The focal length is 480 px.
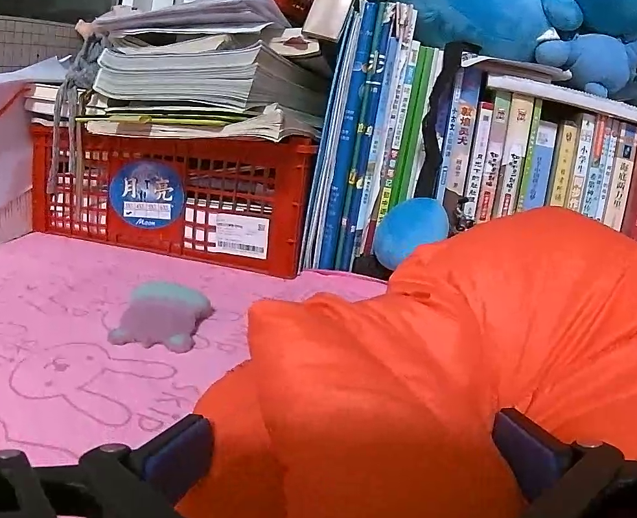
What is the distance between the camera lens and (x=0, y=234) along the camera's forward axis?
0.508m

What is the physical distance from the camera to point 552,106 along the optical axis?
45.8 centimetres

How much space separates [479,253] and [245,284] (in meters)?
0.321

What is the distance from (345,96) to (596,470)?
1.434ft

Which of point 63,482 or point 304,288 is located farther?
point 304,288

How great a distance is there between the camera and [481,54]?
46.0cm

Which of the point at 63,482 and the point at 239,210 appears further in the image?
the point at 239,210

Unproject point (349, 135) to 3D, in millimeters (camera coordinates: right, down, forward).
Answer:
(29, -123, 469)

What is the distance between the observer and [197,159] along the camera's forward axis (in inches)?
19.34

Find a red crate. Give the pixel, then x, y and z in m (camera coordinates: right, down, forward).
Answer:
[175, 204], at (-0.156, -0.061, 0.513)

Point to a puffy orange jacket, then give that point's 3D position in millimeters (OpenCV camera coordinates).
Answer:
(551, 340), at (73, 25, 138)

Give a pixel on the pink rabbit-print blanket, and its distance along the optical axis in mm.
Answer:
(0, 392), 236 mm

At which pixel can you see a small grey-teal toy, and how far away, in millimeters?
(162, 321), 336 millimeters

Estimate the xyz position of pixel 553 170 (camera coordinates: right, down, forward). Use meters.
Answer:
(0.250, -0.101, 0.475)

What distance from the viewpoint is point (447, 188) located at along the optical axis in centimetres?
48.8

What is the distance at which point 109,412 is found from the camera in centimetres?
24.0

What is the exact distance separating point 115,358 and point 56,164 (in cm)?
33.7

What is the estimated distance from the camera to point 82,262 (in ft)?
1.513

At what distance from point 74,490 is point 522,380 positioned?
12.5 centimetres

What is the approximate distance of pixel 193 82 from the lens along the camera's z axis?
0.425 m

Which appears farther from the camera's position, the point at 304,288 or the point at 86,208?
the point at 86,208
